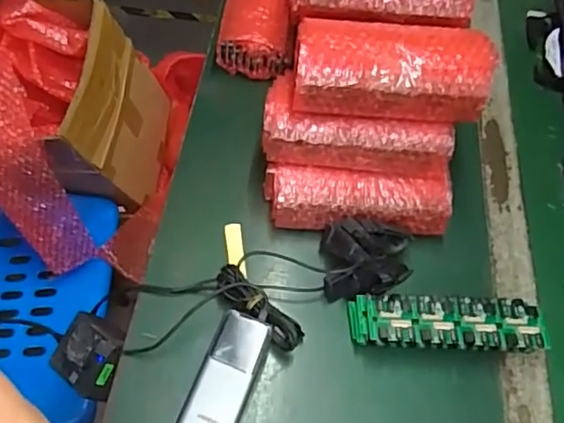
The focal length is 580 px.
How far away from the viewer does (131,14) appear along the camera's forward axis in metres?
2.153

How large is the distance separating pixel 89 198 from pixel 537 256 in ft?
2.426

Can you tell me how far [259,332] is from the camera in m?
0.593

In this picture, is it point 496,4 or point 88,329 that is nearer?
point 88,329

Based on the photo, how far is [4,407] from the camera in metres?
0.369

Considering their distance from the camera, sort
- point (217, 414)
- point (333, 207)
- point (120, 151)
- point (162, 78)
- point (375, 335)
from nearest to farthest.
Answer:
point (217, 414) → point (375, 335) → point (333, 207) → point (120, 151) → point (162, 78)

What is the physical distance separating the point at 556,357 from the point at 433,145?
0.270 metres

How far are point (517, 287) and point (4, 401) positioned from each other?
56.1 cm

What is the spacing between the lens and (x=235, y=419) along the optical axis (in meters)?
0.551

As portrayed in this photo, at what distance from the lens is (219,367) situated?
1.878 ft

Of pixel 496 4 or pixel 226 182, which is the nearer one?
pixel 226 182

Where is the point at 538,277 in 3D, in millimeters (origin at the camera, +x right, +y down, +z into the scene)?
(302, 77, 737)

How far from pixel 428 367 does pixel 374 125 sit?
26.8 centimetres

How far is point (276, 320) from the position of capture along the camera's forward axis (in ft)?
2.036

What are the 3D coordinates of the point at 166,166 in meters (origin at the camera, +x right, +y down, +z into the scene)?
(-0.243, -0.094, 1.202)

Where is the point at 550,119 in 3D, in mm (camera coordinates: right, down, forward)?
(376, -131, 865)

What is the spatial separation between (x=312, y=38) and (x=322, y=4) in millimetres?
118

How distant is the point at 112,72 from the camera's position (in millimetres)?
922

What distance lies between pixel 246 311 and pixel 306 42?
29.5cm

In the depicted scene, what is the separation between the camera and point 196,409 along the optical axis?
54.8 centimetres

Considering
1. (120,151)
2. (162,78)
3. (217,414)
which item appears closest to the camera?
(217,414)

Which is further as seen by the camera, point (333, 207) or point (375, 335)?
point (333, 207)

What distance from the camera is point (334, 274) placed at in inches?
25.80
